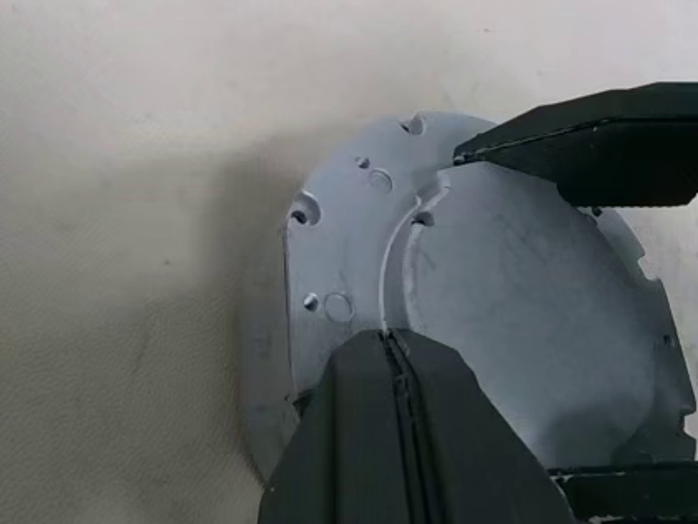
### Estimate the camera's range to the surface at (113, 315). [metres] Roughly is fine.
That's 0.12 metres.

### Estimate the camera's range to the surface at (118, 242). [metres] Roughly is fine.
That's 0.13 metres.

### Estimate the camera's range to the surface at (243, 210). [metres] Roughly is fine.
That's 0.15 metres.

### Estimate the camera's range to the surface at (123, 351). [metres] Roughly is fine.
That's 0.12 metres.

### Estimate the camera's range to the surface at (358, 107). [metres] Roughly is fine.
That's 0.19 metres.

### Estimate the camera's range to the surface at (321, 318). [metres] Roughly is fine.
That's 0.11 metres.

